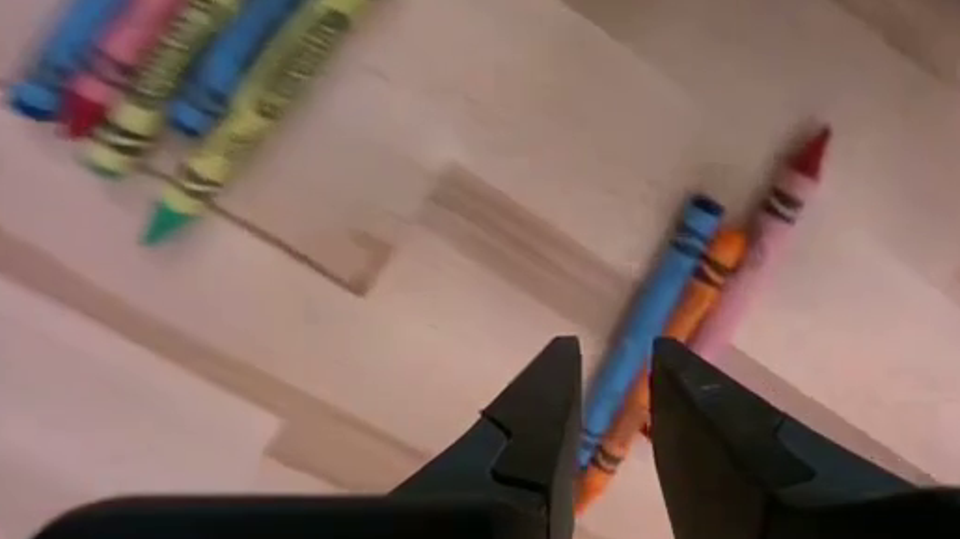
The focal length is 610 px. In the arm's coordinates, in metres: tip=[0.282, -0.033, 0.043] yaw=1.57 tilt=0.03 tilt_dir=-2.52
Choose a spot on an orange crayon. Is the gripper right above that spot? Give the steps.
Orange crayon: at (727, 247)
Spot straight below the gripper: (613, 276)
Gap right in the picture ~ 0.027 m
Gap up in the picture ~ 0.009 m
Picture right, in the arm's axes = (cos(yaw), sin(yaw)) = (cos(1.57), sin(1.57)) = (0.001, 1.000)
Picture up, in the arm's axes = (-sin(yaw), cos(yaw)) = (-1.000, 0.001)
Move = gap right * picture right + gap up * picture up = 0.027 * (0.001, 1.000) + 0.009 * (-1.000, 0.001) = (-0.009, 0.027) m
New position = tip + move = (0.282, -0.033) + (-0.009, 0.027) = (0.273, -0.006) m
Length of the move = sqrt((-0.009)**2 + 0.027**2) = 0.028 m
Lined up (within 0.02 m)? 0.028 >= 0.02, so no
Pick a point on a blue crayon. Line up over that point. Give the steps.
Blue crayon: at (657, 301)
Spot straight below the gripper: (613, 276)
Gap right in the picture ~ 0.011 m
Gap up in the picture ~ -0.005 m
Picture right, in the arm's axes = (cos(yaw), sin(yaw)) = (cos(1.57), sin(1.57)) = (0.001, 1.000)
Picture up, in the arm's axes = (-sin(yaw), cos(yaw)) = (-1.000, 0.001)
Move = gap right * picture right + gap up * picture up = 0.011 * (0.001, 1.000) + (-0.005) * (-1.000, 0.001) = (0.005, 0.011) m
New position = tip + move = (0.282, -0.033) + (0.005, 0.011) = (0.287, -0.022) m
Length of the move = sqrt(0.005**2 + 0.011**2) = 0.012 m
Lined up already (within 0.02 m)? 0.012 < 0.02, so yes
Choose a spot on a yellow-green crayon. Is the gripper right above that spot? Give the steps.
Yellow-green crayon: at (288, 56)
Spot straight below the gripper: (613, 276)
Gap right in the picture ~ -0.072 m
Gap up in the picture ~ 0.053 m
Picture right, in the arm's axes = (cos(yaw), sin(yaw)) = (cos(1.57), sin(1.57)) = (0.001, 1.000)
Picture up, in the arm's axes = (-sin(yaw), cos(yaw)) = (-1.000, 0.001)
Move = gap right * picture right + gap up * picture up = -0.072 * (0.001, 1.000) + 0.053 * (-1.000, 0.001) = (-0.053, -0.072) m
New position = tip + move = (0.282, -0.033) + (-0.053, -0.072) = (0.229, -0.105) m
Length of the move = sqrt((-0.053)**2 + (-0.072)**2) = 0.089 m
Lined up (within 0.02 m)? 0.089 >= 0.02, so no
